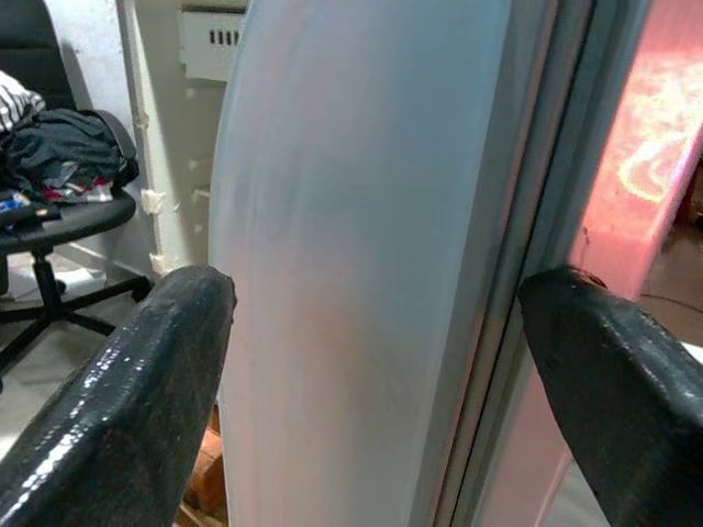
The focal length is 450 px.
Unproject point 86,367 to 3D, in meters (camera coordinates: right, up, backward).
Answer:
(-0.038, -0.015, -0.061)

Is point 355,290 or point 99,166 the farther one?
point 99,166

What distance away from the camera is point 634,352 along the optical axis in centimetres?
6.5

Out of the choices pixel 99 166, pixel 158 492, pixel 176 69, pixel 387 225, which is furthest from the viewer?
pixel 99 166

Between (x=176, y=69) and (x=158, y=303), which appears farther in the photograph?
(x=176, y=69)

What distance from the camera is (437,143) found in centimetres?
9.5

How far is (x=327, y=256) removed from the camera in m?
0.13

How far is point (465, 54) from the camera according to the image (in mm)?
87

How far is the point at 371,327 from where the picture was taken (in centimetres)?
12.2

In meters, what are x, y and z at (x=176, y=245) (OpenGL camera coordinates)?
(-0.332, 0.031, -0.808)

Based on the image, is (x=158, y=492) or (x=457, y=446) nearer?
(x=158, y=492)

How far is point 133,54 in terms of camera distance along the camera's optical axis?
67.0 centimetres

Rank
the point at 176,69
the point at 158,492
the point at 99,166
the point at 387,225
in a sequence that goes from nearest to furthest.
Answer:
the point at 158,492 → the point at 387,225 → the point at 176,69 → the point at 99,166

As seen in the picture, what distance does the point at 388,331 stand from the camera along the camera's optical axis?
4.62 inches

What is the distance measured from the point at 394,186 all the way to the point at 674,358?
0.07 m

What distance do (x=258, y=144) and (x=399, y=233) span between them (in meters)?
0.06

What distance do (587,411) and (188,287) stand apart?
0.244 feet

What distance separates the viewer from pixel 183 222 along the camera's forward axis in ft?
2.66

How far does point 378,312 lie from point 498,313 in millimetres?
33

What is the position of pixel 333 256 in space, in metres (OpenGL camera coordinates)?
(-0.006, 0.002, -0.124)

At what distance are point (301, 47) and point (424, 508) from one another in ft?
0.45

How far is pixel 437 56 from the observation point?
0.09 m

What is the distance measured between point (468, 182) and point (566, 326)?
34 mm
